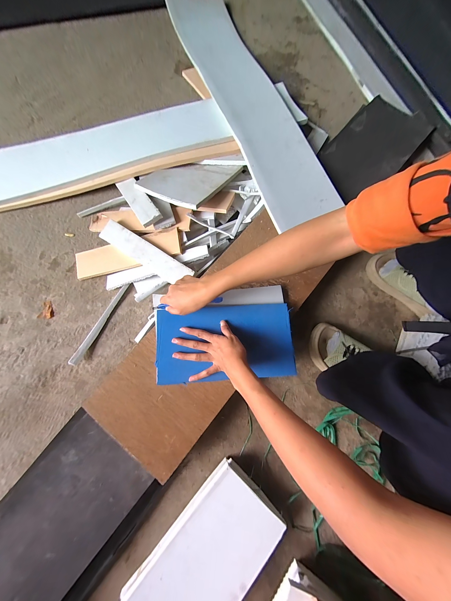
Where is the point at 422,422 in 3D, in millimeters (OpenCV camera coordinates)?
(183, 113, 180)

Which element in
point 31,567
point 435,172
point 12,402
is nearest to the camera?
point 435,172

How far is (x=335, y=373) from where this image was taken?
0.40 m

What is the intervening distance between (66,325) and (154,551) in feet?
1.67

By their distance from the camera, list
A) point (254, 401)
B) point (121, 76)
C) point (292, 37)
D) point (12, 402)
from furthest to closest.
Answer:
point (292, 37)
point (121, 76)
point (12, 402)
point (254, 401)

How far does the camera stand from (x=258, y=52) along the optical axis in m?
0.83

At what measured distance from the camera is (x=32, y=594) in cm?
32.6

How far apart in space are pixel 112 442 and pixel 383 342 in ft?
2.21

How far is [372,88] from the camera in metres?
0.73

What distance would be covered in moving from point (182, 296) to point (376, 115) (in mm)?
876

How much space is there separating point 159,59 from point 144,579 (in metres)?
1.46

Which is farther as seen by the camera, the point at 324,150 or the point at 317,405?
the point at 324,150

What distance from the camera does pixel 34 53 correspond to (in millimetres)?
704

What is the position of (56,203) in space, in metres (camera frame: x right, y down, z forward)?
(-0.499, -0.288, 0.574)

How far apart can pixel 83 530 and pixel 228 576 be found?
10.96 inches

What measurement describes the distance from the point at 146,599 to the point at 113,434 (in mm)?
276

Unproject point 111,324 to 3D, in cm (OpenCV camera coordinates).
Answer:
(-29.2, 6.2, 49.7)

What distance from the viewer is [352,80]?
2.667 feet

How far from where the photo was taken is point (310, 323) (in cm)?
51.7

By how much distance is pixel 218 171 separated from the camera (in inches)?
22.03

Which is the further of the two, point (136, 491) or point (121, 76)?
point (121, 76)

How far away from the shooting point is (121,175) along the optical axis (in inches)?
22.24
